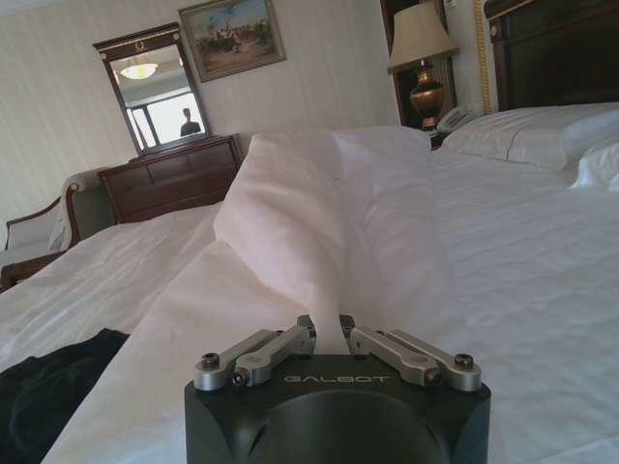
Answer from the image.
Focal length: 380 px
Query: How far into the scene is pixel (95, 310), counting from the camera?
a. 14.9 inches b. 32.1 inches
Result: b
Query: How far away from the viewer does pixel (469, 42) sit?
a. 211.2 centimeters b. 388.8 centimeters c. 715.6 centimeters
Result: a
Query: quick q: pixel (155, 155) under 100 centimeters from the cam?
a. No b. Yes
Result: a
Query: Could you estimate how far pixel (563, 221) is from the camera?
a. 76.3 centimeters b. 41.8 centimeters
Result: a
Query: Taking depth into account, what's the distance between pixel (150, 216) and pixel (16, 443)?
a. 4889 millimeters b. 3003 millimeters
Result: b
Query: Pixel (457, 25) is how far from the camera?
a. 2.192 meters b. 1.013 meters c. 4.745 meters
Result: a
